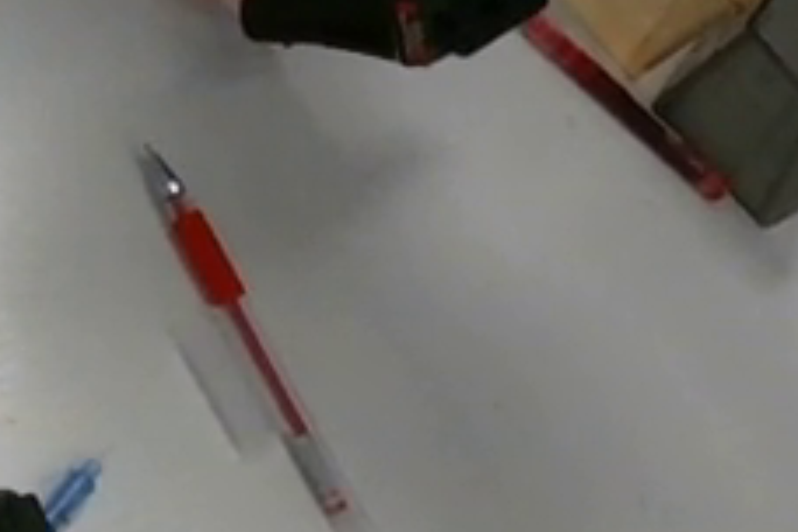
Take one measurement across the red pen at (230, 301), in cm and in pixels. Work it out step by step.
Physical size ≈ 13.2 cm
Opposite edges: (144, 147), (356, 529)
Apparent size = √((356 - 144)² + (529 - 147)²) = 437 px
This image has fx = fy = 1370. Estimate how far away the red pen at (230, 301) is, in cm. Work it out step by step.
Distance from the camera = focal length × physical size / apparent size = 1370 × 13.2 / 437 = 41.4 cm
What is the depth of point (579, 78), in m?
0.54
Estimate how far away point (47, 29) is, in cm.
40.9
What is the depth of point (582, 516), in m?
0.47
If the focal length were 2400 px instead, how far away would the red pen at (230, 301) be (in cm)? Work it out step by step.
Distance from the camera = focal length × physical size / apparent size = 2400 × 13.2 / 437 = 72.5 cm
